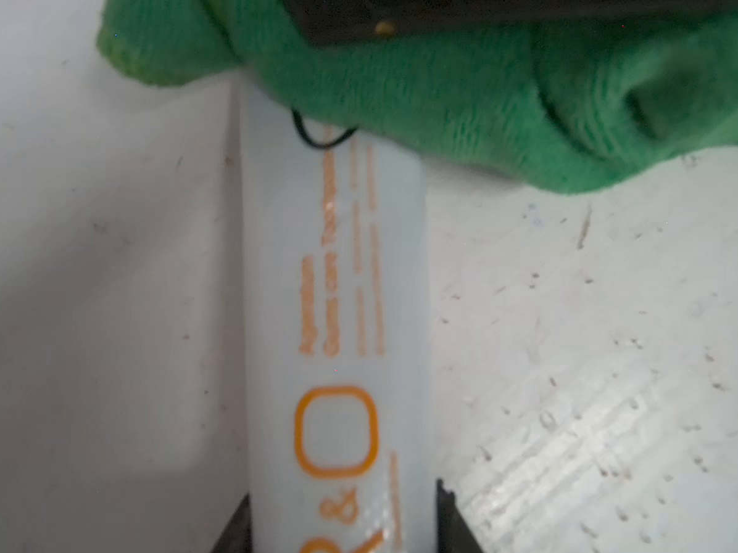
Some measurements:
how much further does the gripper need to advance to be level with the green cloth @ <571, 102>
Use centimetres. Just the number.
0.6
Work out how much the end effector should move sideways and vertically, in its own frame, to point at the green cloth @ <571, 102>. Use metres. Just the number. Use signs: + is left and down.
[-0.036, -0.081]
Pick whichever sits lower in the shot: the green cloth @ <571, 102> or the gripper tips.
the gripper tips
